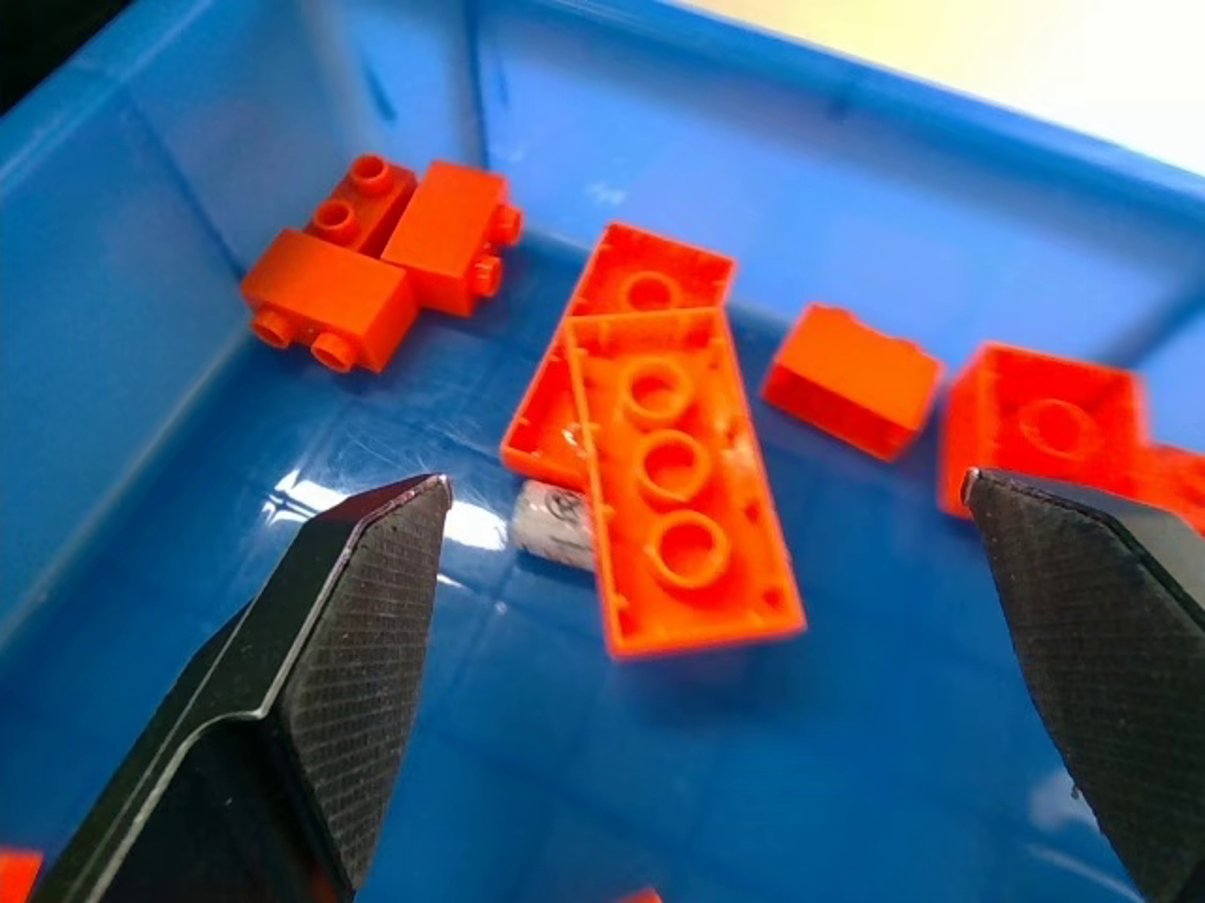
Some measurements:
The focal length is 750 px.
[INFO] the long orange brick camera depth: 132 mm
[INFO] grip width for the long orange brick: 30 mm
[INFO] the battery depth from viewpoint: 144 mm
